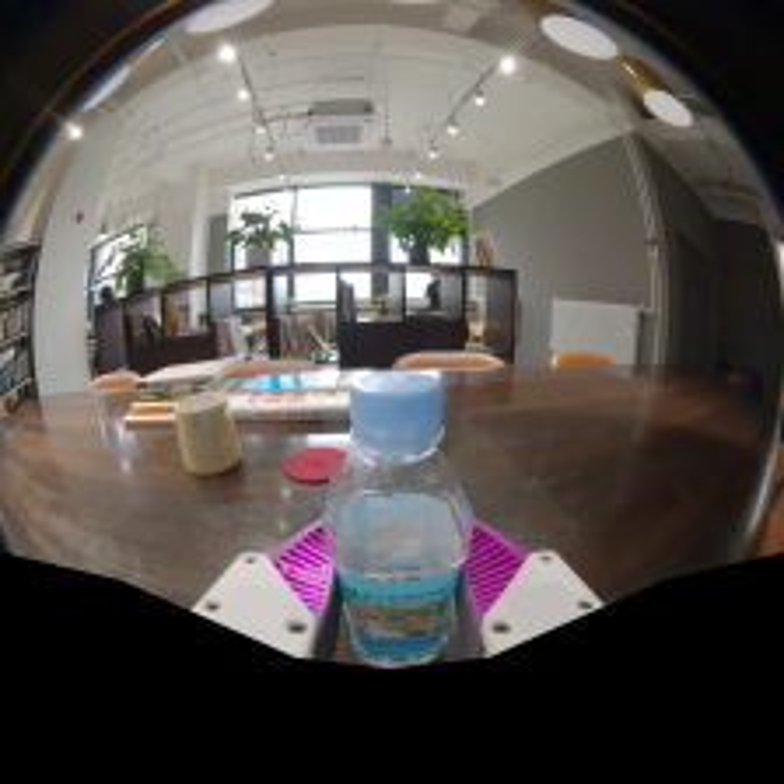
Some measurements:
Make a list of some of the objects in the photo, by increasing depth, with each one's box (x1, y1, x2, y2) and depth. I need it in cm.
beige cup: [175, 392, 242, 476], 33.0 cm
red round coaster: [284, 448, 346, 483], 37.7 cm
book: [228, 388, 350, 420], 52.8 cm
book: [136, 357, 242, 392], 57.3 cm
book: [234, 371, 360, 396], 65.8 cm
orange chair: [228, 357, 322, 378], 92.9 cm
orange chair: [392, 350, 508, 371], 99.1 cm
orange chair: [550, 350, 612, 368], 109.1 cm
green potted plant: [228, 210, 294, 266], 161.5 cm
green potted plant: [378, 189, 472, 266], 166.1 cm

